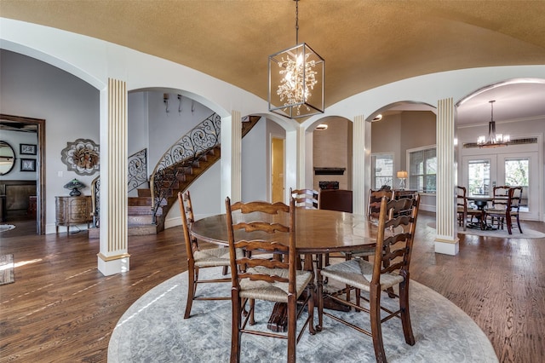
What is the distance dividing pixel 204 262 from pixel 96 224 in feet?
14.5

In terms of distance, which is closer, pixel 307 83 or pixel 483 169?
pixel 307 83

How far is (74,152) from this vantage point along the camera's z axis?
5633 millimetres

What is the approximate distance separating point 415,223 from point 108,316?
2.45m

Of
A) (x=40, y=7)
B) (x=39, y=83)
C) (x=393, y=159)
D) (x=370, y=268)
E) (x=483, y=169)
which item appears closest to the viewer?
(x=370, y=268)

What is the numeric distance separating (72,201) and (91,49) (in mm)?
3590

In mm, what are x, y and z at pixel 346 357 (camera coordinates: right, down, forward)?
(459, 1095, 1639)

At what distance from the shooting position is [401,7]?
2479 mm

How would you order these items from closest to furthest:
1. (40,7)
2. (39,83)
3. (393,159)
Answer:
1. (40,7)
2. (39,83)
3. (393,159)

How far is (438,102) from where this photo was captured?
4.05 m

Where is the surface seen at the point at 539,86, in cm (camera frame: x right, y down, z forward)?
(477, -170, 471)

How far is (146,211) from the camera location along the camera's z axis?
559 centimetres

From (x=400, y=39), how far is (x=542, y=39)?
138 cm

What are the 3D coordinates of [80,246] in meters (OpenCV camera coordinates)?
(-3.12, 1.06, 4.28)

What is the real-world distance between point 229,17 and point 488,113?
724cm

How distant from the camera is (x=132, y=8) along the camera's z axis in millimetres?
2490

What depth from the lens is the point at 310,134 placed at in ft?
19.3

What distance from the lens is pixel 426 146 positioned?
8.88 m

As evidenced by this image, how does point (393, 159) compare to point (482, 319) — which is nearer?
point (482, 319)

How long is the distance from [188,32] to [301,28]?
1.25 meters

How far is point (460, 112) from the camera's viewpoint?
6.62m

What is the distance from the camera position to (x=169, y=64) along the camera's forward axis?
11.8 ft
